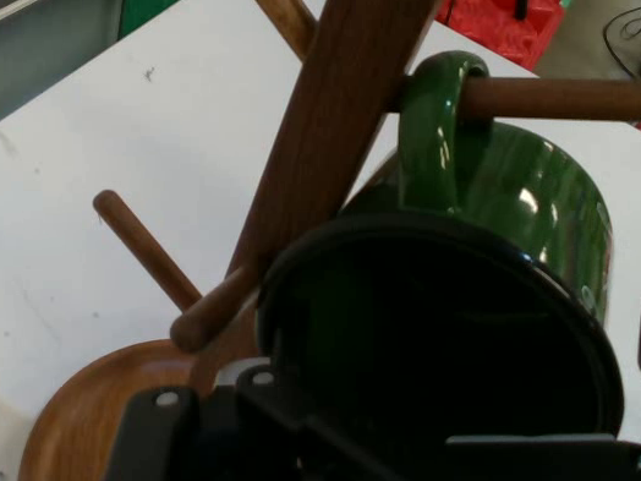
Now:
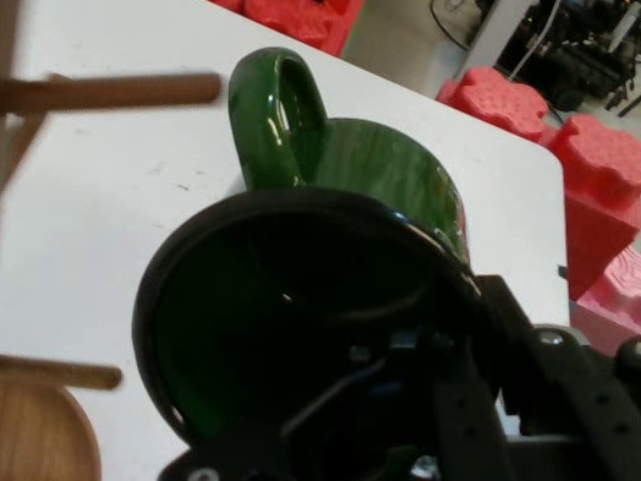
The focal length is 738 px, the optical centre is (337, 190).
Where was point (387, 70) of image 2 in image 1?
hidden
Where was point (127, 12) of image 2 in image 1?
hidden
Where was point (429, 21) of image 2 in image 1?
[602, 48]
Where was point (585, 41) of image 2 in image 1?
out of view
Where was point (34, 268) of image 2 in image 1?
hidden
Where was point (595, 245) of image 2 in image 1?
out of view
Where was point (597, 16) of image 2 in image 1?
out of view
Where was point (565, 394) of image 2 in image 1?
on the gripper
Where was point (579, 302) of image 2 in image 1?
out of view
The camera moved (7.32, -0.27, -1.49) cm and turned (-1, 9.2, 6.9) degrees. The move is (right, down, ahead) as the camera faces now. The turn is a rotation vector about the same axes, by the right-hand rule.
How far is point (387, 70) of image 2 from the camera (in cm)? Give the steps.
Match in image 1: hidden, so can't triangulate
Depth by eye ≈ 191.7 cm
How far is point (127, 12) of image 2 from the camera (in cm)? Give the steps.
Match in image 1: hidden, so can't triangulate
Depth by eye ≈ 73.1 cm
